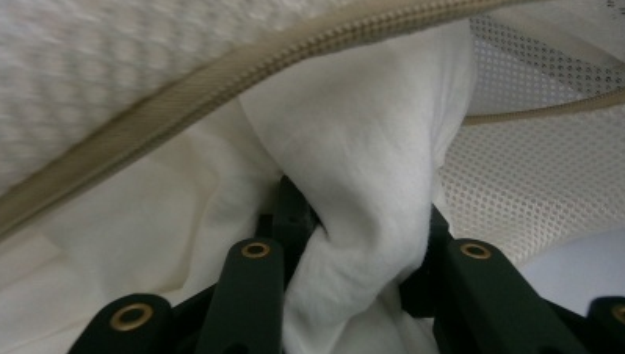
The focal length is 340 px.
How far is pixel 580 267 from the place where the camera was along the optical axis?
0.600 ft

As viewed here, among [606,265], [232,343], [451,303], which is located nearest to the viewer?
[232,343]

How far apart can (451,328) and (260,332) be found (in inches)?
1.68

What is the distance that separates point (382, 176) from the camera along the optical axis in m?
0.07

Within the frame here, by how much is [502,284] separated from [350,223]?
0.104 ft

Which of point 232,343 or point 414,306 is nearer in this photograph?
point 232,343

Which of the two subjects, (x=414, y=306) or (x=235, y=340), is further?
(x=414, y=306)

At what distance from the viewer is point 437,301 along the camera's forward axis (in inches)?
3.06

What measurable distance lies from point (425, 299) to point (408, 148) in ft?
0.12

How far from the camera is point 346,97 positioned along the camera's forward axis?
0.08 meters

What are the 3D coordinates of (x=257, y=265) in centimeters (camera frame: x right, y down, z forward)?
(-1.1, 1.8, 6.9)

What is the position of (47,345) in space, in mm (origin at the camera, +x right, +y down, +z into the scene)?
(-85, 54, 109)

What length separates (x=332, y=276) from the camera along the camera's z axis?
73 mm

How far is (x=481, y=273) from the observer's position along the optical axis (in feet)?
0.21

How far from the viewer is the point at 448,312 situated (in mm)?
73

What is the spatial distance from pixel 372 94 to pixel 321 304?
4.8 centimetres

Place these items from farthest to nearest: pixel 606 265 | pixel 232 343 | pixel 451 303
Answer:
pixel 606 265
pixel 451 303
pixel 232 343

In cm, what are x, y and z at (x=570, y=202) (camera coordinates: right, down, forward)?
(12.1, 1.2, 15.7)

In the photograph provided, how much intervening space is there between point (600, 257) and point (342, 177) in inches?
7.68

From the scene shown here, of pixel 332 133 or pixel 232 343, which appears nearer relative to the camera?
pixel 232 343

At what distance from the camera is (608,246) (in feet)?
0.63

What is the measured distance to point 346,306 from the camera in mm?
74
